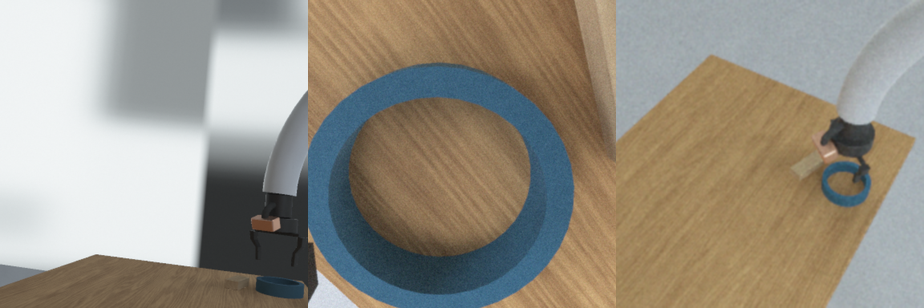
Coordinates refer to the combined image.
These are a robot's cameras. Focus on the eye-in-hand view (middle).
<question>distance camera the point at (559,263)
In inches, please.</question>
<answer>Close to 5.9in.</answer>
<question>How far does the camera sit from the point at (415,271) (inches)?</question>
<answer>5.3in, roughly.</answer>
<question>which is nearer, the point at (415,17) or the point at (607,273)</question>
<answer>The point at (415,17) sits closer.</answer>
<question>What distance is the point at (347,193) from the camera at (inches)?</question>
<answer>5.1in, roughly.</answer>
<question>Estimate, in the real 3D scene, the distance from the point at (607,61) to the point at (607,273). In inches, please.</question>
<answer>Straight line: 3.9in.</answer>
